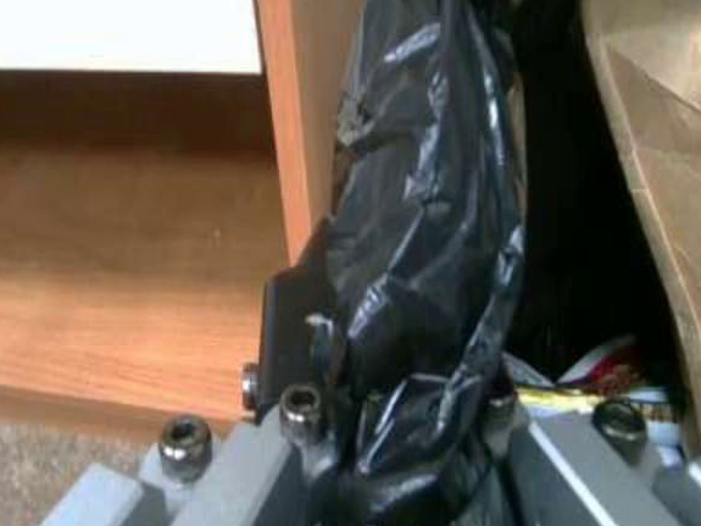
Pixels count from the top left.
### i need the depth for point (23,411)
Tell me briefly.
In camera coordinates, point (23,411) has a depth of 0.437 m.

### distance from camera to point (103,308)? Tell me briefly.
The z-distance from the camera to point (103,308) is 0.430 m.

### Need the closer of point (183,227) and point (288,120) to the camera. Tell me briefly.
Of point (183,227) and point (288,120), the camera is closer to point (288,120).

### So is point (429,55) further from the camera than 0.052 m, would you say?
yes

